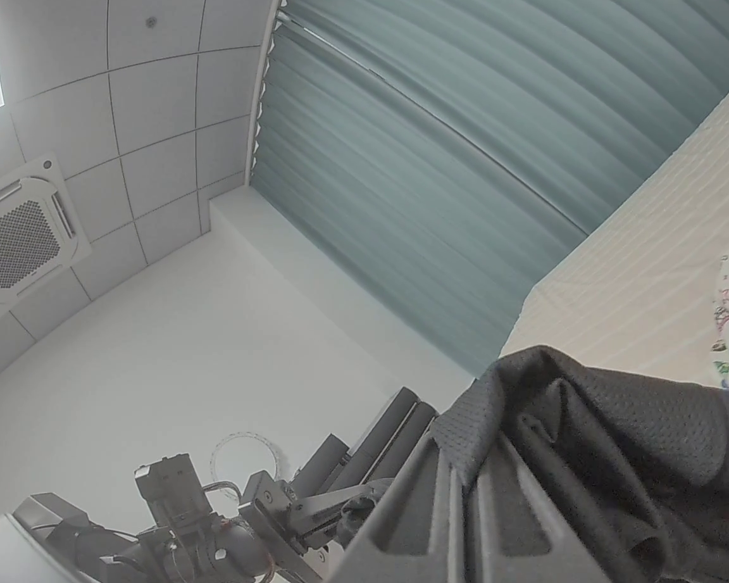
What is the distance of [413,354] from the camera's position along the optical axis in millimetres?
2723

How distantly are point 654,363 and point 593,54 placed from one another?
1.40 metres

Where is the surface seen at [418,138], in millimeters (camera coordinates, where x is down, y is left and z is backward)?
(-904, -291, -1803)

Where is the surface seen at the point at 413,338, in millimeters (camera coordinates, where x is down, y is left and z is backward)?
(409, -409, -2792)

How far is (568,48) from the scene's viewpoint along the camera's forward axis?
1.03m

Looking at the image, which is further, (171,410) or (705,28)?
(171,410)

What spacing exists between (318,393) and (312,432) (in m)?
0.31

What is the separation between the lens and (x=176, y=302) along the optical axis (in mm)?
2811

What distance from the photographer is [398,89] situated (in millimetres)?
1700

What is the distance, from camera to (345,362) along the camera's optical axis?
2870 mm

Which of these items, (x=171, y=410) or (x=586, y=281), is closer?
(x=586, y=281)

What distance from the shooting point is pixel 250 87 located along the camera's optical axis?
2355mm

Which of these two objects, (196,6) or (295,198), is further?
(295,198)

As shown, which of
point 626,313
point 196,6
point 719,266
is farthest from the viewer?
point 196,6

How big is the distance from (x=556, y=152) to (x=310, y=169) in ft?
6.09

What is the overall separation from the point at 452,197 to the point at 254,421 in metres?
2.16

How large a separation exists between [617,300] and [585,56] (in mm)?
1190

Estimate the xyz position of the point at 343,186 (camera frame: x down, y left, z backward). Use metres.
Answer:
(-0.779, 0.178, -2.430)

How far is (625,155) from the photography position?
3.672 feet

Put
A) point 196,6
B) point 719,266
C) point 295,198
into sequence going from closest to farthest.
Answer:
point 719,266 → point 196,6 → point 295,198

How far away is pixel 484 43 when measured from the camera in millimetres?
1258

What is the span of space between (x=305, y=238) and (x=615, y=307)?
271.5cm

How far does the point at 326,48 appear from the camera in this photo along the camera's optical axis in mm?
1843
